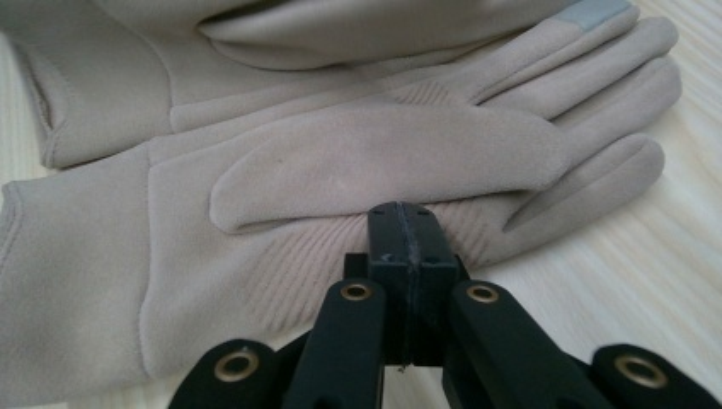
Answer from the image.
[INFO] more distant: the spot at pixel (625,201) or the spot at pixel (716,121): the spot at pixel (716,121)
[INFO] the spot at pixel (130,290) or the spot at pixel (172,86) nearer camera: the spot at pixel (130,290)
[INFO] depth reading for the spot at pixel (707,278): 107 millimetres
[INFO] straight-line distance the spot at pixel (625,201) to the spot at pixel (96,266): 153 millimetres
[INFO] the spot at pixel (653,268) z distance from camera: 110 millimetres
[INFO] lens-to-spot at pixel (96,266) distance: 108 millimetres
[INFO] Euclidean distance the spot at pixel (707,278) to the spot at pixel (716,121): 58 millimetres
